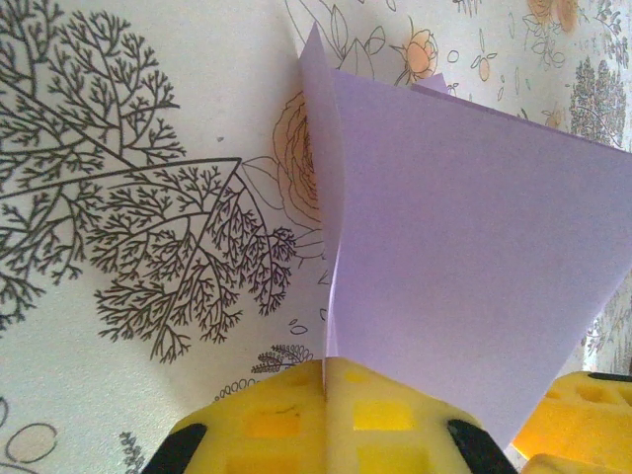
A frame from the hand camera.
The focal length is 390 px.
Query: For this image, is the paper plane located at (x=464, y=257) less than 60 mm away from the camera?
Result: no
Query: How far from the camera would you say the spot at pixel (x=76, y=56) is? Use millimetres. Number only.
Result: 67
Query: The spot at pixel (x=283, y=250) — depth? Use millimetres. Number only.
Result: 102
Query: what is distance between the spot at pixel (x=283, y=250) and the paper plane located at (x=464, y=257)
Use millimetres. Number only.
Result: 49
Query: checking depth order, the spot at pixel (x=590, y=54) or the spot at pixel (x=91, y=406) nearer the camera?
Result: spot at pixel (x=91, y=406)
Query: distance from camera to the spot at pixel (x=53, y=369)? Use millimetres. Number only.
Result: 70
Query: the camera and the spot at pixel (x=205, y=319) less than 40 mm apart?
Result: no
